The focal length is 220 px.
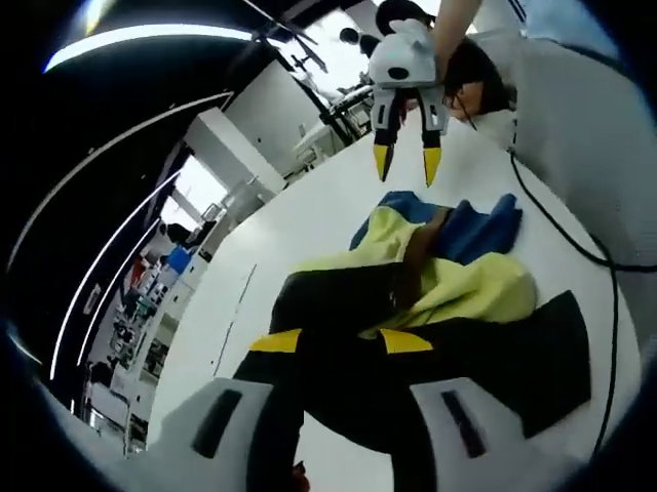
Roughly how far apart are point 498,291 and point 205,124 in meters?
4.734

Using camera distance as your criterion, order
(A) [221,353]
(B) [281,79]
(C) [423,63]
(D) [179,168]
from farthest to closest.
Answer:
(D) [179,168], (B) [281,79], (A) [221,353], (C) [423,63]

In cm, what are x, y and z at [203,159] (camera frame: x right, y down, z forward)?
(-285.4, -171.3, 371.3)

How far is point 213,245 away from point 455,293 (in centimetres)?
284.9

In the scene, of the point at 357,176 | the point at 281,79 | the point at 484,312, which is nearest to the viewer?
the point at 484,312

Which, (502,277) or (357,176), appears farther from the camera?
(357,176)

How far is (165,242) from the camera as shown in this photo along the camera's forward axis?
4.713 m

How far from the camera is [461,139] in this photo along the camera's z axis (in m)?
0.316

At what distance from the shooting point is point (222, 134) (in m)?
3.525

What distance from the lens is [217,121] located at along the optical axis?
11.432 feet

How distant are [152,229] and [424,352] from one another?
7.582m

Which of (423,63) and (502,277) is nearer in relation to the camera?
(502,277)

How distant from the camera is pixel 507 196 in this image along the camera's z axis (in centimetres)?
16.2

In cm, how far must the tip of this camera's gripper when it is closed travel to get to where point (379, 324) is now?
4.2

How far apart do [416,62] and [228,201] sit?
3.022 metres

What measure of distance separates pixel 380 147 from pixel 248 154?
4.515 m

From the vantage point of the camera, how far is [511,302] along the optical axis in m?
0.106

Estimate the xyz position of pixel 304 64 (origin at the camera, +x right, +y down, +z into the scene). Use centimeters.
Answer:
(-29.2, -151.0, 138.3)

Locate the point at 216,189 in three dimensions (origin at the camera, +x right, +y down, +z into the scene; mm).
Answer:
(-3095, -1292, 4749)

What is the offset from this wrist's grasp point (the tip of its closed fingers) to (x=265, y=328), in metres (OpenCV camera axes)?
(-0.114, 0.090, 0.187)

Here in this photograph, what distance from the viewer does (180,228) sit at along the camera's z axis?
11.754 feet

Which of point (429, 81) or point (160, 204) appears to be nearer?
point (429, 81)

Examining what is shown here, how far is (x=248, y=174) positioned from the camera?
154.16 inches

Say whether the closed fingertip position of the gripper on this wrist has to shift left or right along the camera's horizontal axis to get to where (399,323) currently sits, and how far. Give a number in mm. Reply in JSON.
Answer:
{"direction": "right", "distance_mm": 49}

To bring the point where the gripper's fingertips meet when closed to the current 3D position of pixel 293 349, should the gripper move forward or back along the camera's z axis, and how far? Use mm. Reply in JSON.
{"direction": "back", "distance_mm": 35}

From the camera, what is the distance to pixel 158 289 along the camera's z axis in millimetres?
3979

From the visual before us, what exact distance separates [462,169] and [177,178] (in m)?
6.626
